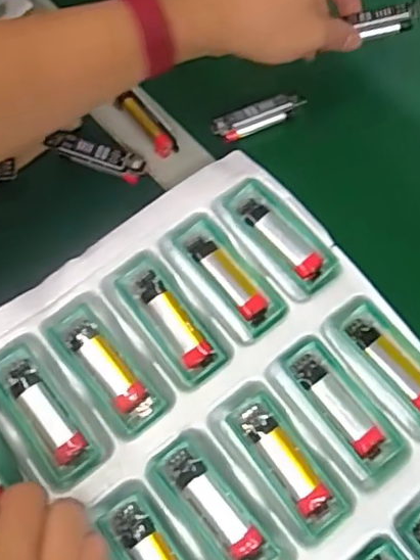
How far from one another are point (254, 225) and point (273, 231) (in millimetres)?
13

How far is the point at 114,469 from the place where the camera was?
1.180 feet

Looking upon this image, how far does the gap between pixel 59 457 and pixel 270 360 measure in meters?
0.132

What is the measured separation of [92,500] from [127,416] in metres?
0.048

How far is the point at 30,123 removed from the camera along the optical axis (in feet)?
1.128

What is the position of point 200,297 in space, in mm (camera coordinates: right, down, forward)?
(-5, 11, 396)

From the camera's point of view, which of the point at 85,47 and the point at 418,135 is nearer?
the point at 85,47

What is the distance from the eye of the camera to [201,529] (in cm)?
34.8

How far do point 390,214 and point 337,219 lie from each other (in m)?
0.047

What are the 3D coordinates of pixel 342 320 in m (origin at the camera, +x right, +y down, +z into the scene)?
(0.082, 0.025, 0.387)

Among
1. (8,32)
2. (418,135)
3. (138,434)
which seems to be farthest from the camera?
(418,135)

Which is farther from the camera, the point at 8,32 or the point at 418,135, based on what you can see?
the point at 418,135

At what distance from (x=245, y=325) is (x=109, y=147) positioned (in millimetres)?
156

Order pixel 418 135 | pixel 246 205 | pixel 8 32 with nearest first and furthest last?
pixel 8 32
pixel 246 205
pixel 418 135

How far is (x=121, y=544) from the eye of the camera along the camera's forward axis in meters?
0.351

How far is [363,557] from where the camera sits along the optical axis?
341mm

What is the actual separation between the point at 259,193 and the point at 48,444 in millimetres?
202

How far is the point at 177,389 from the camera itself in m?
0.376

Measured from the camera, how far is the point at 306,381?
37.7 centimetres

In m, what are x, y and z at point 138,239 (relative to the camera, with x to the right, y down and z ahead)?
(-0.045, -0.026, 0.408)

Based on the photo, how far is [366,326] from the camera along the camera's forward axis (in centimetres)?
38.6

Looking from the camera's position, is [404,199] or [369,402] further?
[404,199]

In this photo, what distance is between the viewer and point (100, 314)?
1.296ft
